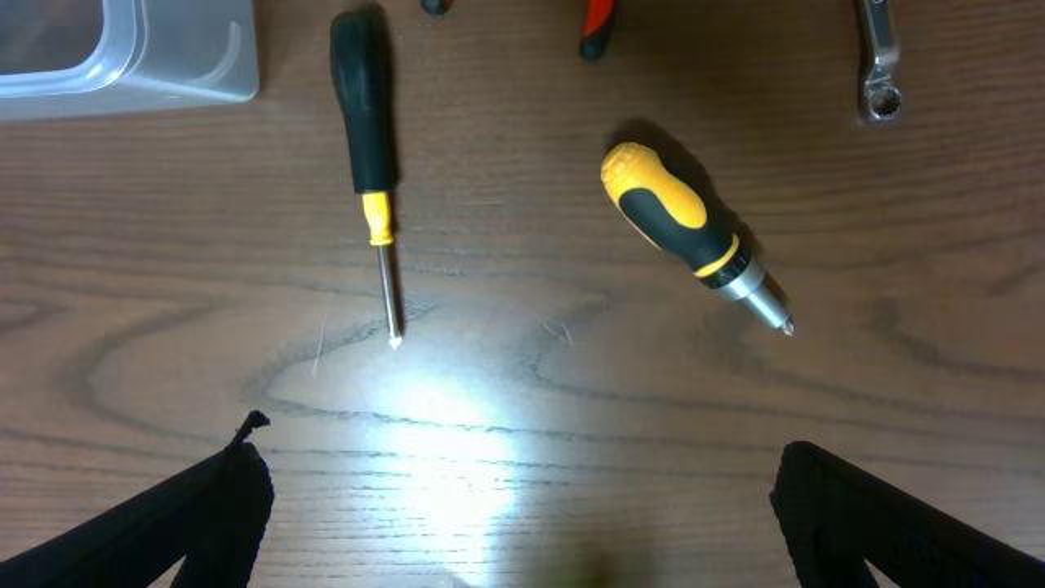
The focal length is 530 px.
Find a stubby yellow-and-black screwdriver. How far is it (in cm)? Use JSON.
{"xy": [658, 203], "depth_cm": 21.6}
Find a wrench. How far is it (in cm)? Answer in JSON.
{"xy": [879, 92], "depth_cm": 22.7}
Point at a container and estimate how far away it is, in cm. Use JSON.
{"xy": [100, 56], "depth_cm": 15.0}
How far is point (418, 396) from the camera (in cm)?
26.8
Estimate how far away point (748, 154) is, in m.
0.239
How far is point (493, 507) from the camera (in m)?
0.278
